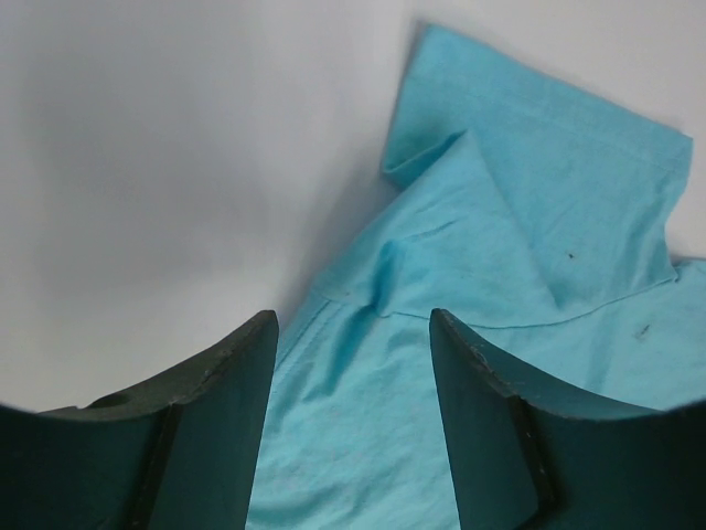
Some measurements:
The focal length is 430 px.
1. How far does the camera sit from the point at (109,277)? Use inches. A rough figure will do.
I'd estimate 6 inches.
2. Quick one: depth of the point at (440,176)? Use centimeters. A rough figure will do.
Looks like 18 centimeters.
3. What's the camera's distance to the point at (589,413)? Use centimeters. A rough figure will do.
The camera is 6 centimeters from the point at (589,413).
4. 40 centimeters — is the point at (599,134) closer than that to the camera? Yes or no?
yes
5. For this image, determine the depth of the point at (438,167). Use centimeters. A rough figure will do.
About 18 centimeters.
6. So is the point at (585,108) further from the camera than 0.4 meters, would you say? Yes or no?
no
